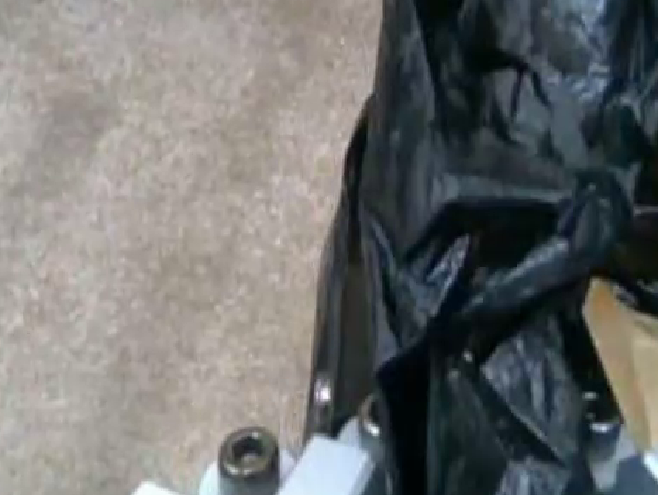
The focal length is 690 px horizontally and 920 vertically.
Compute the depth of pixel 207,75 in camera coordinates. Measure in centimeters. Digits only. Answer: 54.1
Distance of pixel 42,406 from the lens (centimeters)? Digits only. Answer: 41.6
How far away does pixel 258,68 sit from the point where this was shot (centimeters)? Digits only. Answer: 54.7
If you measured straight from pixel 207,75 to pixel 42,406 with a ruler, what would you get (centimeters)? Digits only. Answer: 22.4
From the camera, how far is pixel 14,23 (centimeters)? Digits only. Answer: 56.0
